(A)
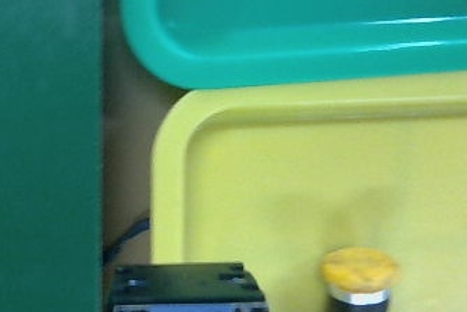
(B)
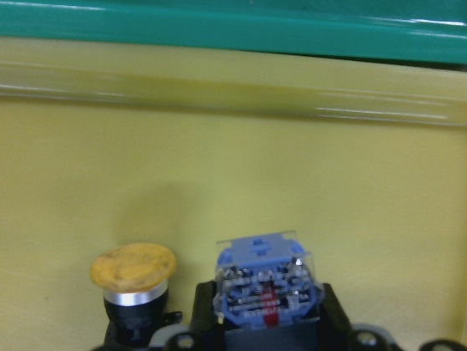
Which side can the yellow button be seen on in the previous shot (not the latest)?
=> right
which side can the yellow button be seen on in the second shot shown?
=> left
